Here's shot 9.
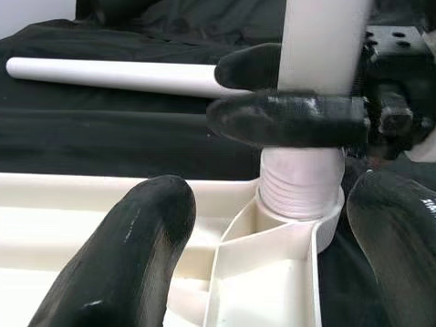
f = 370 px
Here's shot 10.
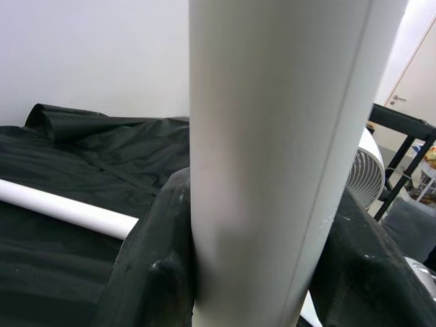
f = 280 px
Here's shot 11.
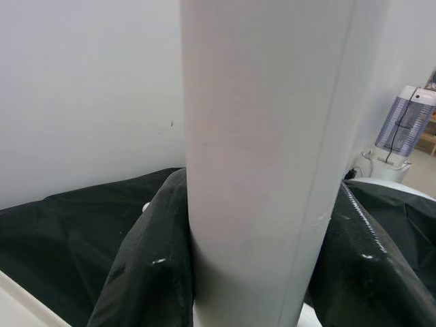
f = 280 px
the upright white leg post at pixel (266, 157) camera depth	2 in.
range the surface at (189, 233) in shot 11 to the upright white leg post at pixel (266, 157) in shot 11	1 in.
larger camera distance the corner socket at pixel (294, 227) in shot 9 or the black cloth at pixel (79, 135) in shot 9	The black cloth.
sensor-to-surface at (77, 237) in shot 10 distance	14 in.
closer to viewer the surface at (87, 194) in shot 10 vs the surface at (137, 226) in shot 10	The surface at (137, 226) in shot 10.
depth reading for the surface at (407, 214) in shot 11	23 in.
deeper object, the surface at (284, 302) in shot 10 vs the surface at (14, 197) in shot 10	The surface at (14, 197) in shot 10.
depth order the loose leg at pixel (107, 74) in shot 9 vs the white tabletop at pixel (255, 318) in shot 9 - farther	The loose leg.
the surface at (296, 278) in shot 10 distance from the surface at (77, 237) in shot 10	15 in.
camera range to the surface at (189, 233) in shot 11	3 in.
